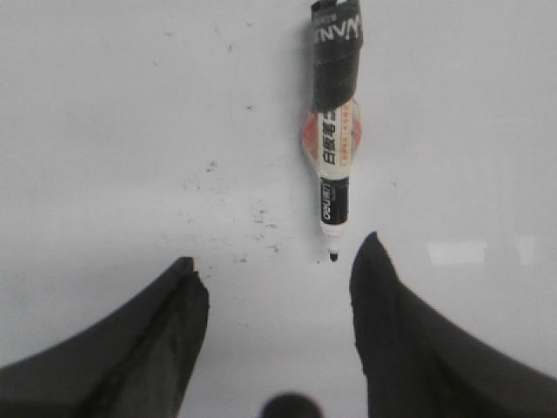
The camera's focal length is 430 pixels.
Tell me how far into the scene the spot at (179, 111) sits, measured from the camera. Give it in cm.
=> 22.2 cm
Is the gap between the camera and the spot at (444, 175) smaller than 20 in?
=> Yes
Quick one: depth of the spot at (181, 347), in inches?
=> 4.0 in
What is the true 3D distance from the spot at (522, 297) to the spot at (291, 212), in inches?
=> 6.4 in
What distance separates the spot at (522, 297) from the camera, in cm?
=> 28.0 cm
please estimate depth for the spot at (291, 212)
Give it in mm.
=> 251 mm
